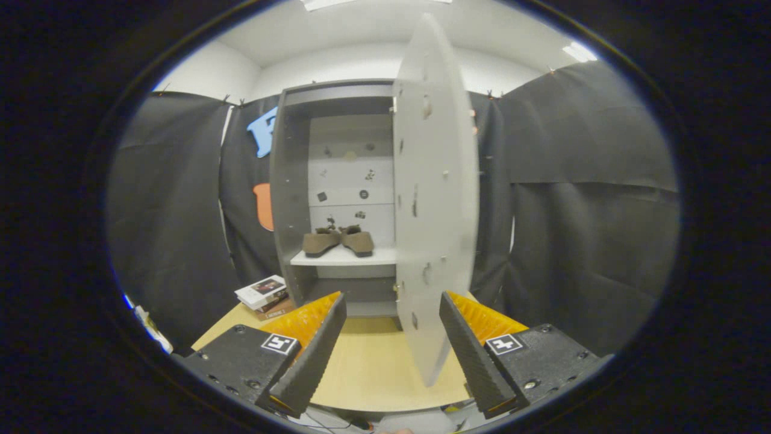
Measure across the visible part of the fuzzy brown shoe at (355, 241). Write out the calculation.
Real size ≈ 10.1 cm
Endpoints: (342, 244), (371, 238)
Apparent size = √((371 − 342)² + (244 − 238)²) = 30 px
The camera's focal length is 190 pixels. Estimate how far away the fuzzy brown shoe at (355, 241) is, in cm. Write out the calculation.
Distance = focal length × real size ÷ apparent size = 190 × 10.1 ÷ 30 = 64.0 cm
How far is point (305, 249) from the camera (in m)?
0.566
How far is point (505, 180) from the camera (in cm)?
105.8
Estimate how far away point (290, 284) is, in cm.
54.7
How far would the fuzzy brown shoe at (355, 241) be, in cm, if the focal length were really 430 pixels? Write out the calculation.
Distance = focal length × real size ÷ apparent size = 430 × 10.1 ÷ 30 = 144.8 cm
